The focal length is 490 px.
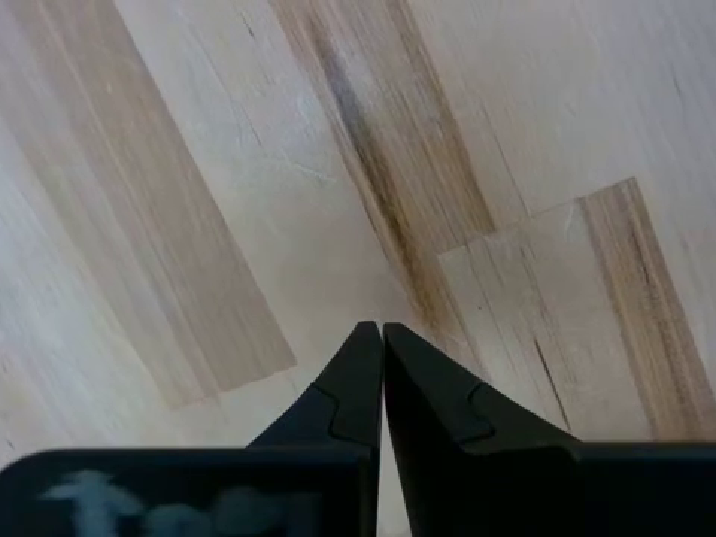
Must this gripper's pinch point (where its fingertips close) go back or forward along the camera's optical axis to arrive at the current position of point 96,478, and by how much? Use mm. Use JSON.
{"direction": "back", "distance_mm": 76}

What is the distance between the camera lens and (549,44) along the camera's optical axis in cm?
9.7

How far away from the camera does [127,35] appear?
113 millimetres

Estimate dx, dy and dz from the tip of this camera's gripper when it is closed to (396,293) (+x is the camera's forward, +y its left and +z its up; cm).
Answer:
(0.8, -0.1, 1.3)

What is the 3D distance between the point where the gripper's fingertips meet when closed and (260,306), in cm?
3.8

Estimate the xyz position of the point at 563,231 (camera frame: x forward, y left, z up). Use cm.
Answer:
(10.6, -4.4, 0.8)

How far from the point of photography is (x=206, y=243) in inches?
4.85

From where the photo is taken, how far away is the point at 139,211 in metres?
0.124

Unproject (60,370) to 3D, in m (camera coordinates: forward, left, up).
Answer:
(0.143, 0.089, -0.031)

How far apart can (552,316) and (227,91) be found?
91 mm

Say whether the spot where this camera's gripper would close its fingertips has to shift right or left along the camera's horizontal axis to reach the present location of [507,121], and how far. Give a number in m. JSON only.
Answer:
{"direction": "right", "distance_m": 0.023}

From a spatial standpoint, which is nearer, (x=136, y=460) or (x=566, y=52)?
(x=136, y=460)

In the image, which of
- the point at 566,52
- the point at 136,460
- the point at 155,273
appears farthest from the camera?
the point at 155,273

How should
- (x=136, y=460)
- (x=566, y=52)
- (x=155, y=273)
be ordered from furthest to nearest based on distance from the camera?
1. (x=155, y=273)
2. (x=566, y=52)
3. (x=136, y=460)

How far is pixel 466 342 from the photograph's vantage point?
0.117 meters

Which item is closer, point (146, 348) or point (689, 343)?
point (689, 343)

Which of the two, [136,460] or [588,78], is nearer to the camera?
[136,460]

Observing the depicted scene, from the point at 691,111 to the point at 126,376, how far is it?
152 mm

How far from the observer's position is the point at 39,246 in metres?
0.133

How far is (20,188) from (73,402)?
0.064m

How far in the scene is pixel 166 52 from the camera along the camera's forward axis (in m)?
0.112

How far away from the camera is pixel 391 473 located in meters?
0.131

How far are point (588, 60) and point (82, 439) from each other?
0.169 metres

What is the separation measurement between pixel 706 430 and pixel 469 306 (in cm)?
6.0

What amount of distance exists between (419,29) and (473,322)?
2.58 inches

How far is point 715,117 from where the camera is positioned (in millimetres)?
95

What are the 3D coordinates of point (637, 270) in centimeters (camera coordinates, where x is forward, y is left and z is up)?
(10.5, -6.0, 0.0)
